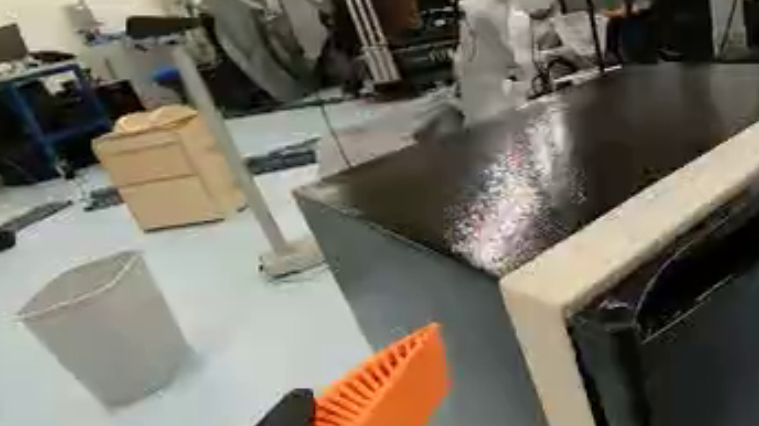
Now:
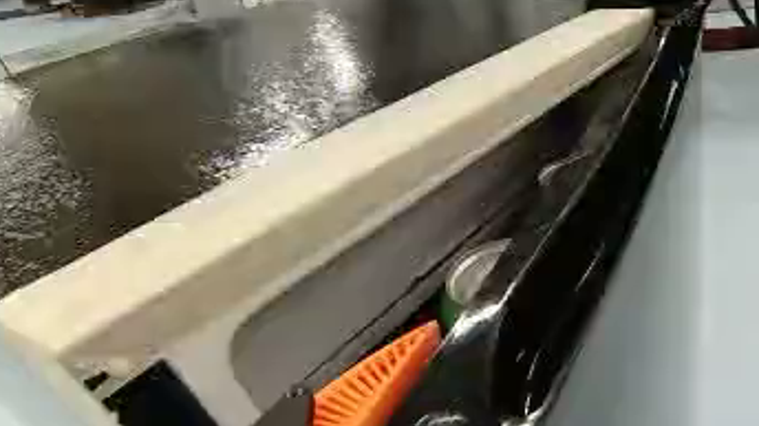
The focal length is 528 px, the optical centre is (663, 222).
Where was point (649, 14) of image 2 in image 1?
out of view
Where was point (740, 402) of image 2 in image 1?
out of view
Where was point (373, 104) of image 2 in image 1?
[689, 156]
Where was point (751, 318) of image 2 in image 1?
out of view
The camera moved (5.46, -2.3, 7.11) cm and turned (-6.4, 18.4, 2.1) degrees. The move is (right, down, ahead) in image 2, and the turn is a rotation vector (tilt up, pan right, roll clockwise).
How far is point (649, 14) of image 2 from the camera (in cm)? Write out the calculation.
Match in image 1: out of view, so can't triangulate
Depth: about 45.8 cm
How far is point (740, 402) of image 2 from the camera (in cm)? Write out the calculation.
Match in image 1: out of view, so can't triangulate
Depth: about 104.9 cm
